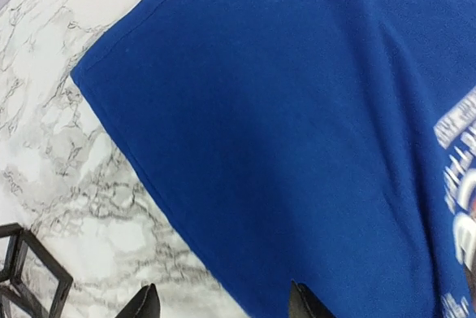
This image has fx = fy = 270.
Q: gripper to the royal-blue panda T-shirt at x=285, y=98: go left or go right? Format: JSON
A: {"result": "right"}
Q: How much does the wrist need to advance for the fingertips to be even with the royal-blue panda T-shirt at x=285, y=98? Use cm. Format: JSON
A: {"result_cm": 9.3}
